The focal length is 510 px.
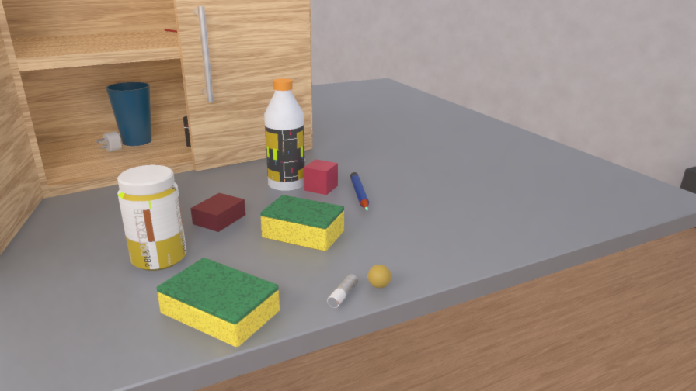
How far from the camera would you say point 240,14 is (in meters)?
0.854

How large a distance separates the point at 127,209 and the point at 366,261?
292mm

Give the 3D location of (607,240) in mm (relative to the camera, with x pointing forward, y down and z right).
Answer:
(714, 62, 361)

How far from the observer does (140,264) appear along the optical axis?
61.7 centimetres

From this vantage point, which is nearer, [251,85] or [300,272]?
[300,272]

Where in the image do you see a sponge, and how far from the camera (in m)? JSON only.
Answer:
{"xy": [219, 300], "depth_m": 0.517}

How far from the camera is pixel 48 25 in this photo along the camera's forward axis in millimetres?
923

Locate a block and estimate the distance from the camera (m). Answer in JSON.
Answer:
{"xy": [218, 212], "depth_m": 0.715}

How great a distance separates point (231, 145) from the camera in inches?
36.61

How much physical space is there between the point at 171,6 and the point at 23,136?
416 millimetres

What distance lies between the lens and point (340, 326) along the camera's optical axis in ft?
1.789

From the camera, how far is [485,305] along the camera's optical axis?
1.996 metres

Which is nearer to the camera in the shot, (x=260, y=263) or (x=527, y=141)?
(x=260, y=263)

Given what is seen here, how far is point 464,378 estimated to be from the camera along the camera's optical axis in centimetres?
164.5

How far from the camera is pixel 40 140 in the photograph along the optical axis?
0.983m

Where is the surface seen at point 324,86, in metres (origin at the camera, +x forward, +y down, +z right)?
(1.548, -0.329, -0.071)

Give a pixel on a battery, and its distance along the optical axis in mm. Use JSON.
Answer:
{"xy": [342, 291], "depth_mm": 570}

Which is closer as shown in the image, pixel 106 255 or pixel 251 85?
pixel 106 255

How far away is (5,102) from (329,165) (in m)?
0.464

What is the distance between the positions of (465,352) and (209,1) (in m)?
1.406
